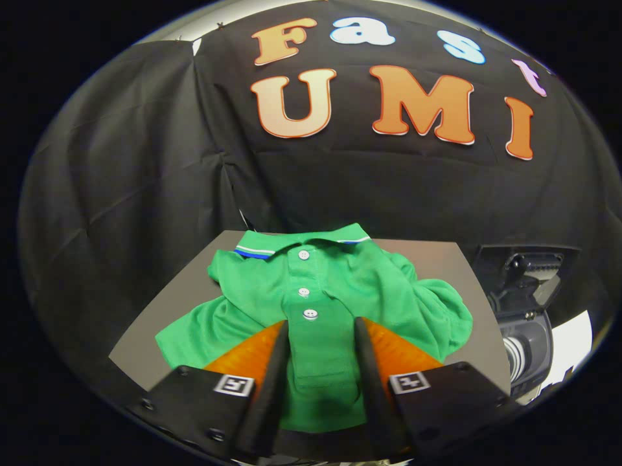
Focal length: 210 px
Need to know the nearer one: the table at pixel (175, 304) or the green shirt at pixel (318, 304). The green shirt
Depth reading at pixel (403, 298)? 153 mm
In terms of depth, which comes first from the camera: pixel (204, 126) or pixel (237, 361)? Pixel (237, 361)
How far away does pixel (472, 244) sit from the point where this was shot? 757 mm
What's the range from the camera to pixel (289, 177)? 865 mm
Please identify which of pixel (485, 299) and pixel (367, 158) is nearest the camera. Pixel (485, 299)
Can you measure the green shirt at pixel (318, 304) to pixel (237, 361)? 86 mm
